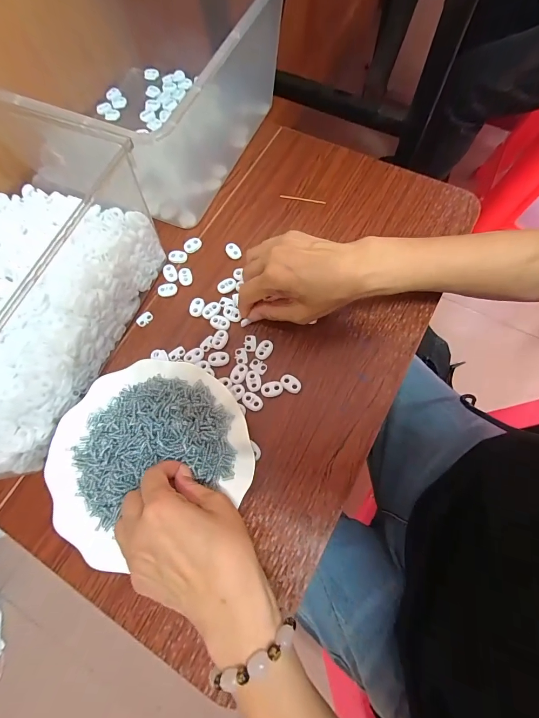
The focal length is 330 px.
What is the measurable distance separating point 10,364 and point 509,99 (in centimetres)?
89.4

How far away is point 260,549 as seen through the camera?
0.30 metres

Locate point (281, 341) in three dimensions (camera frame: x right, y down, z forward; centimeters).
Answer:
(1.3, -1.9, 35.8)

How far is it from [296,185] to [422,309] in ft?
0.74

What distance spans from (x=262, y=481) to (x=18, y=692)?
1196 millimetres

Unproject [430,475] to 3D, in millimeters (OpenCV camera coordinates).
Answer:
(199, 143, 403)

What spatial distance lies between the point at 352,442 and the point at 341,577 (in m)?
0.16

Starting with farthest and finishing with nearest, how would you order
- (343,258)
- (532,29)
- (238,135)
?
(532,29) → (238,135) → (343,258)

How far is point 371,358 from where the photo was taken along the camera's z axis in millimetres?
347

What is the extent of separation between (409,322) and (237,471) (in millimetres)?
239

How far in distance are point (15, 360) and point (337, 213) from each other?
0.39 meters

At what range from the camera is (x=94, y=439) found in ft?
1.03

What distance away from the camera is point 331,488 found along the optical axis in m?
0.31

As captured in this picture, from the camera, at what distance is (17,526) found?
0.31m

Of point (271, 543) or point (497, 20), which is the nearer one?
point (271, 543)

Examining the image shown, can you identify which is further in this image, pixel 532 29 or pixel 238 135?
pixel 532 29

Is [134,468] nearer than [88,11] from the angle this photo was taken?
Yes

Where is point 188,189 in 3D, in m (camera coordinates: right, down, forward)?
(-0.105, -0.219, 0.421)

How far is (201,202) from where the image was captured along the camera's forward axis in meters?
0.42

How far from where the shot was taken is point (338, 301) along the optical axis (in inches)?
11.77

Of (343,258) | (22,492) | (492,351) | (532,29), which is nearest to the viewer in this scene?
(343,258)

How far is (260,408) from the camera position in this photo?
1.093ft

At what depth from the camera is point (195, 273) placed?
1.275ft
